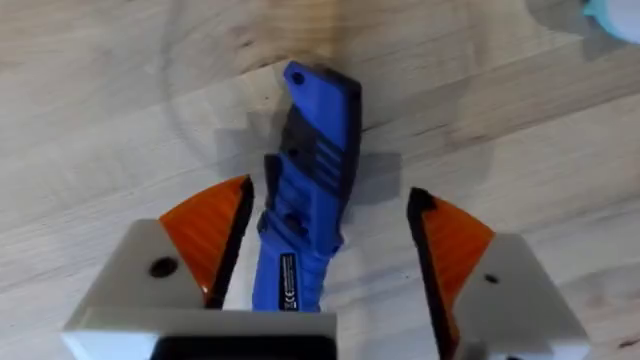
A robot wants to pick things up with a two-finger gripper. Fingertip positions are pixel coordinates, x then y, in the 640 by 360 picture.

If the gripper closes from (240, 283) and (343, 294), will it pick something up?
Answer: No

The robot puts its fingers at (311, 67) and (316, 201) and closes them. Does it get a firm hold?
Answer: No

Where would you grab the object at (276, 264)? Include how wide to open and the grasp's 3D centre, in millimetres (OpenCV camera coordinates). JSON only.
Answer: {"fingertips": [[249, 179], [363, 192]], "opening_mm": 74, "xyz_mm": [-11, 8, 238]}

